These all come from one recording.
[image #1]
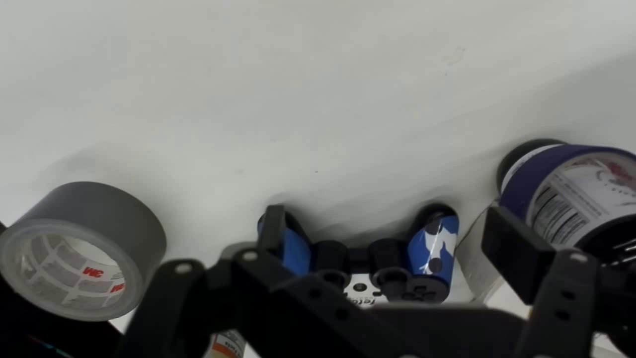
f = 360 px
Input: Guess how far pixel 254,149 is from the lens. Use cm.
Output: Estimated at 26.6cm.
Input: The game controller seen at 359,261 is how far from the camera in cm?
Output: About 27.2cm.
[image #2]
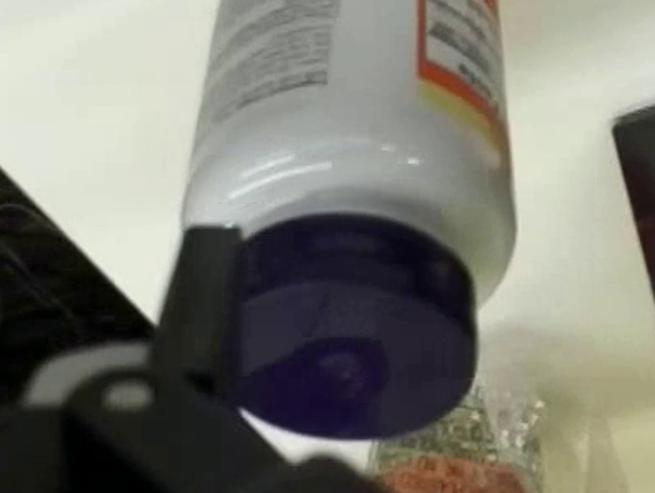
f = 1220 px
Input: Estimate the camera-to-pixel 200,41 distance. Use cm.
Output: Its depth is about 30.1cm.
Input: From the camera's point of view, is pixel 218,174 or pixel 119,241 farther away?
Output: Probably pixel 119,241.
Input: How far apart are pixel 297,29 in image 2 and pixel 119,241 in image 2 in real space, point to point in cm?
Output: Best guess: 15.0cm.
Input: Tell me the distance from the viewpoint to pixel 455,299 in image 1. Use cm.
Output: About 32.9cm.
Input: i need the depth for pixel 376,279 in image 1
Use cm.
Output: Somewhere near 26.4cm.
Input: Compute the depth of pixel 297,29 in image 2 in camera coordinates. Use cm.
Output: Approximately 22.4cm.
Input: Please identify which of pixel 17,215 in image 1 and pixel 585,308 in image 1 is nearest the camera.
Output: Pixel 585,308 in image 1 is nearer.
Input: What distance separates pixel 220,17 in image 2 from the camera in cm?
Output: That's 25.4cm.
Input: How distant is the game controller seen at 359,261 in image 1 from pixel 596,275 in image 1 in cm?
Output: approx 17.7cm
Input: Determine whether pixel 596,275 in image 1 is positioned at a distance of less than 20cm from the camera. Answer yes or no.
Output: yes
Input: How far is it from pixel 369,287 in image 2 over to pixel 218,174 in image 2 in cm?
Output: Approximately 3.5cm.
